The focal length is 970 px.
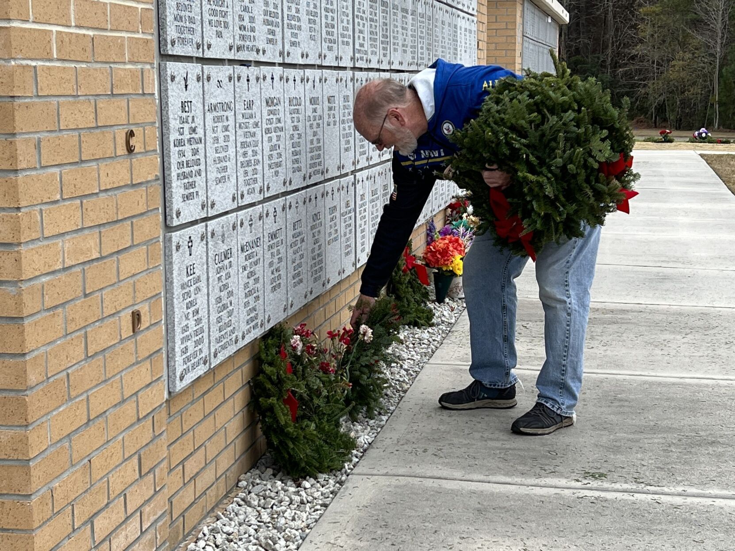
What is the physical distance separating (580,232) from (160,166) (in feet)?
6.12

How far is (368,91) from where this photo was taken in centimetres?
423

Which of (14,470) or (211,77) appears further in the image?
(211,77)

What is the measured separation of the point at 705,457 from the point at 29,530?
9.35 feet

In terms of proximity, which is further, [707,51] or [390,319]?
[707,51]

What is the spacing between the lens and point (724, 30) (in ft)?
161

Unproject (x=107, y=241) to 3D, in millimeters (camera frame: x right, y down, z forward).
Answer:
(-685, -91, 2568)

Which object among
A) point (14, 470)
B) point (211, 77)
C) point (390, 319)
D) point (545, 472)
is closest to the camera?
point (14, 470)

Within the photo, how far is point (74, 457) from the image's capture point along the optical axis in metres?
2.42

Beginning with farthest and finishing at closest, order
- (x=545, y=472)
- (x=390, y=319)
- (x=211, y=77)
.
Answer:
(x=390, y=319) → (x=545, y=472) → (x=211, y=77)

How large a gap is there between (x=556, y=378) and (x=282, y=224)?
140 cm

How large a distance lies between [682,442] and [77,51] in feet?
10.1

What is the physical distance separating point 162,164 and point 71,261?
68 cm

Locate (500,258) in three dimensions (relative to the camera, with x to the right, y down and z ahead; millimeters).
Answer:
(624, -79, 4574)

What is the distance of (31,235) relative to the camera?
220cm

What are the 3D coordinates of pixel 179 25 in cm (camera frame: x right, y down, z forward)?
(-59, -78, 304)

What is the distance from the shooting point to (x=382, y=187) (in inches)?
237

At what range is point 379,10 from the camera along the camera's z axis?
5703mm

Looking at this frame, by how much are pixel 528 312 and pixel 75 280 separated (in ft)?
15.9

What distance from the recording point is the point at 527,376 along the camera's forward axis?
5.25 m

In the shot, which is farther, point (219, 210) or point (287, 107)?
point (287, 107)

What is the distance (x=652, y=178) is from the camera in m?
16.8

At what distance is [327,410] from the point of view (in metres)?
4.02
